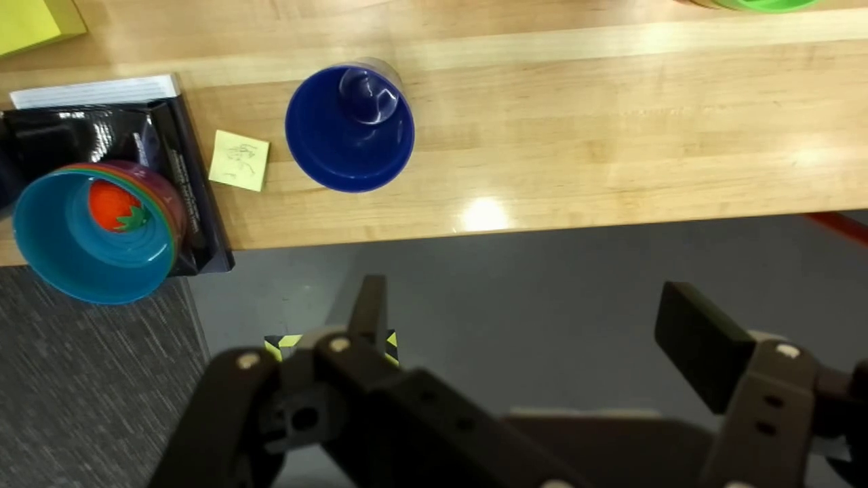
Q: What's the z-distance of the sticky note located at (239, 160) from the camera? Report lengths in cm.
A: 49.3 cm
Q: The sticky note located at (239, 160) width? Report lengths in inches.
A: 2.1 in
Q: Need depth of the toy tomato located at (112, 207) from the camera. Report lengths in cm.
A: 39.4 cm
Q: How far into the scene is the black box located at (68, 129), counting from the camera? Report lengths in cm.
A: 43.1 cm
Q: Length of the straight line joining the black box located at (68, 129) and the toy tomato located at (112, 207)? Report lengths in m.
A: 0.102 m
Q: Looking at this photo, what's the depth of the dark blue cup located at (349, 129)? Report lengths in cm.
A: 45.5 cm
